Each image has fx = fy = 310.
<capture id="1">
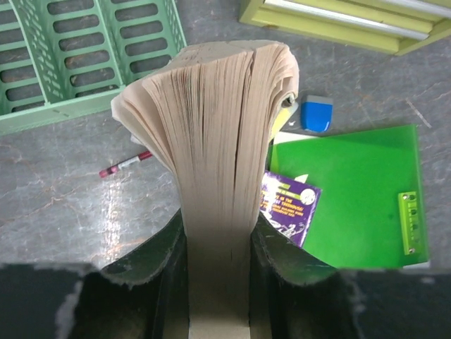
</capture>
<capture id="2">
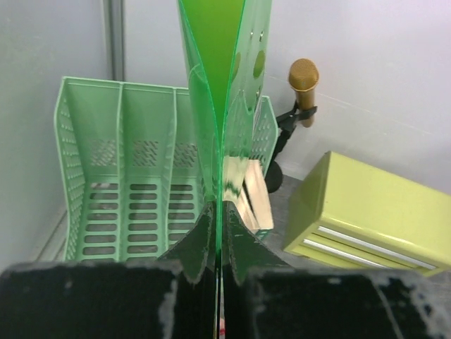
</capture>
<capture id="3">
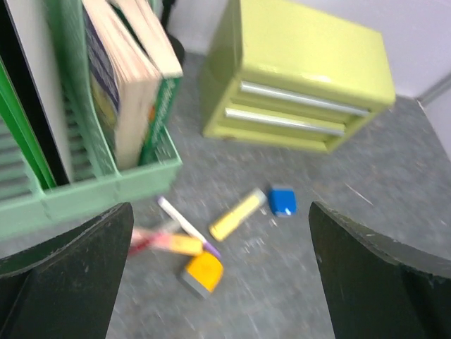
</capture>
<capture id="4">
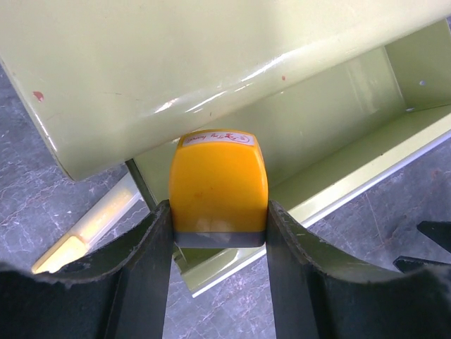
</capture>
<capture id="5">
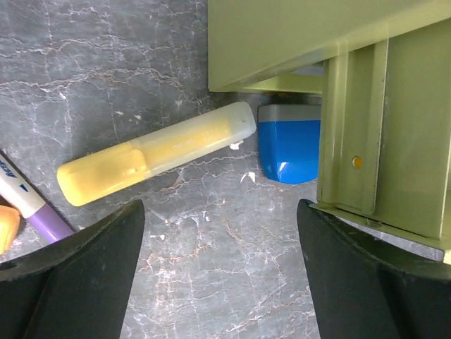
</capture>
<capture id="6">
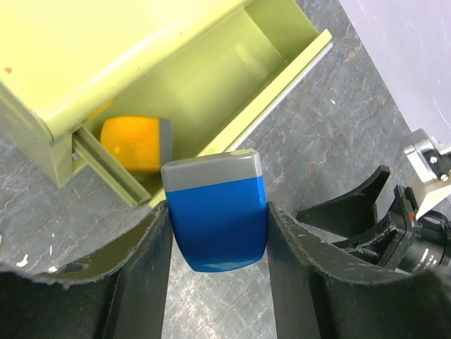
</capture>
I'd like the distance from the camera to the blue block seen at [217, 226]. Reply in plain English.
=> From the lens, the blue block seen at [217, 226] is about 13.3 cm away.
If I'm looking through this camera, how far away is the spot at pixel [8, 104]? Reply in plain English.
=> Measured from the camera, the spot at pixel [8, 104] is 14.2 cm away.
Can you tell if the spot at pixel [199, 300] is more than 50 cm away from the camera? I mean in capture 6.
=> No
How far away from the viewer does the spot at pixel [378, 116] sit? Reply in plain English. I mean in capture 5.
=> In camera coordinates, the spot at pixel [378, 116] has a depth of 10.1 cm.
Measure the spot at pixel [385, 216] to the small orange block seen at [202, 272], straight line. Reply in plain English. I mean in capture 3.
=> The distance from the spot at pixel [385, 216] to the small orange block seen at [202, 272] is 41.3 cm.
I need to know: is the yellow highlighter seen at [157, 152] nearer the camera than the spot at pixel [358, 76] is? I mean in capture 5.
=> No
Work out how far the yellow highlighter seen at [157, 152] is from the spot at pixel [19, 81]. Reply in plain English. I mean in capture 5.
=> Between the yellow highlighter seen at [157, 152] and the spot at pixel [19, 81], the distance is 7.8 cm.
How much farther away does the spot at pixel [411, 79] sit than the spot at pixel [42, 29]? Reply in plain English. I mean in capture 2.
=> The distance from the camera to the spot at pixel [411, 79] exceeds that to the spot at pixel [42, 29] by 16.6 cm.
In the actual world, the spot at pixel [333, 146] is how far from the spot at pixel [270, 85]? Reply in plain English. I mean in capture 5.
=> Measured in 3D, the distance from the spot at pixel [333, 146] to the spot at pixel [270, 85] is 8.5 cm.
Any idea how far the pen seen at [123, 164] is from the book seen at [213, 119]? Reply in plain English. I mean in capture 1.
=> From the pen seen at [123, 164] to the book seen at [213, 119] it is 33.9 cm.
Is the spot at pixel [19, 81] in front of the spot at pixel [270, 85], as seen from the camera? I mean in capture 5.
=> Yes
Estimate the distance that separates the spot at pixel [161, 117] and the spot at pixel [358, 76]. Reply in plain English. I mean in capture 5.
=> As the crow flies, the spot at pixel [161, 117] to the spot at pixel [358, 76] is 11.5 cm.
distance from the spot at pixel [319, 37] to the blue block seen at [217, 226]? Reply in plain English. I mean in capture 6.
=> The direct distance between the spot at pixel [319, 37] and the blue block seen at [217, 226] works out to 23.4 cm.
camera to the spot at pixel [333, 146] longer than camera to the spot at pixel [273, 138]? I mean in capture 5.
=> No
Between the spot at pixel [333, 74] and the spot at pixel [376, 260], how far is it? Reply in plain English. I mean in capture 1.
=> The Euclidean distance from the spot at pixel [376, 260] to the spot at pixel [333, 74] measures 30.5 cm.
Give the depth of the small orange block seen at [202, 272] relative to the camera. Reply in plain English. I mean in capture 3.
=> The camera depth at the small orange block seen at [202, 272] is 40.5 cm.
